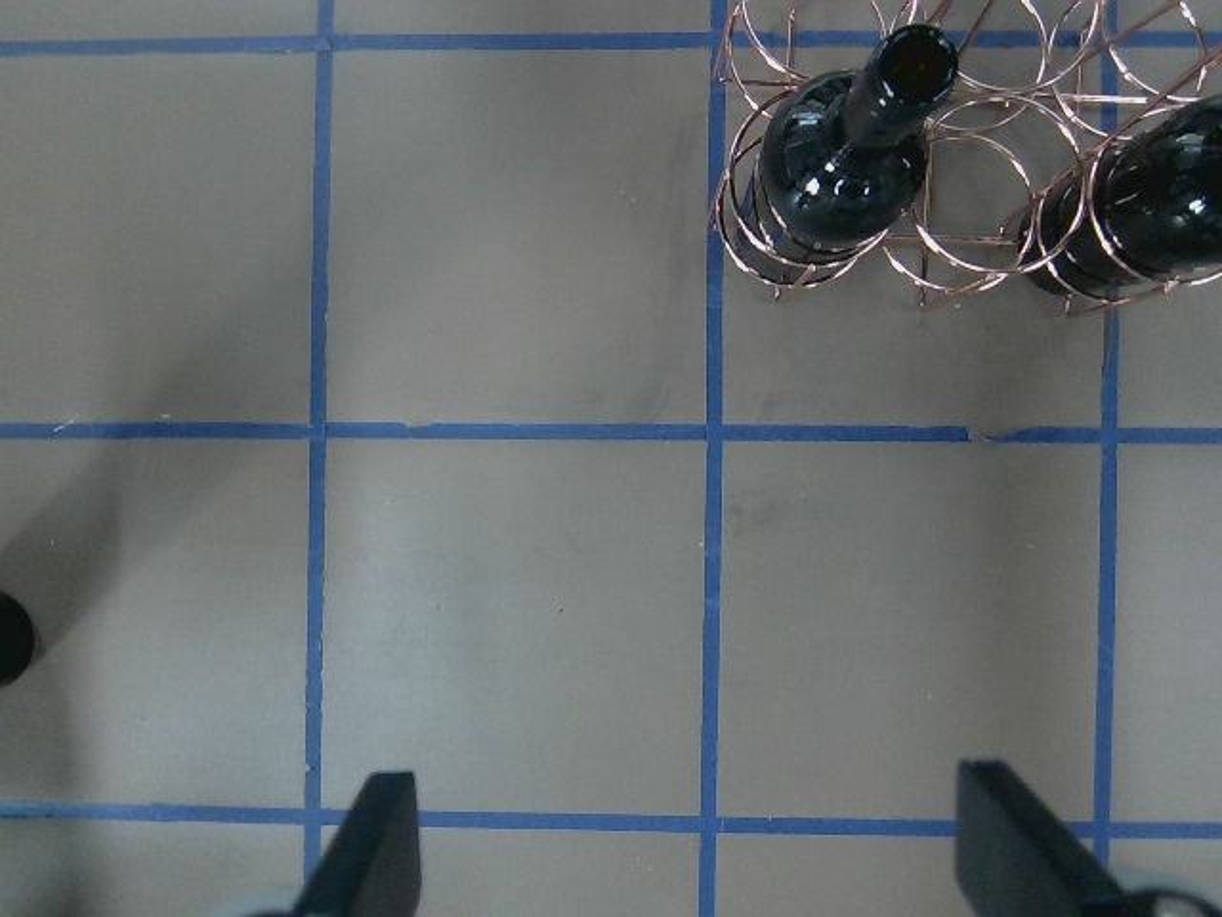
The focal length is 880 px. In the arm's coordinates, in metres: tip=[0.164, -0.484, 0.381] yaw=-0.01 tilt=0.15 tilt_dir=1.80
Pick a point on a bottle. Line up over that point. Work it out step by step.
Bottle: pixel (837, 172)
Spot straight below the gripper: (660, 584)
Gap right in the picture ≈ 0.071 m
Gap up in the picture ≈ 0.182 m
Picture right, in the arm's axes = (cos(yaw), sin(yaw)) = (cos(-0.01), sin(-0.01)) = (1.000, -0.010)
Picture up, in the arm's axes = (-sin(yaw), cos(yaw)) = (0.010, 1.000)
Move = gap right * picture right + gap up * picture up = 0.071 * (1.000, -0.010) + 0.182 * (0.010, 1.000) = (0.073, 0.181) m
Goal = tip + move = (0.164, -0.484) + (0.073, 0.181) = (0.237, -0.303) m
Distance to move = sqrt(0.073^2 + 0.181^2) = 0.195 m
Lined up before the move (within 0.02 m)? 0.195 >= 0.02, so no
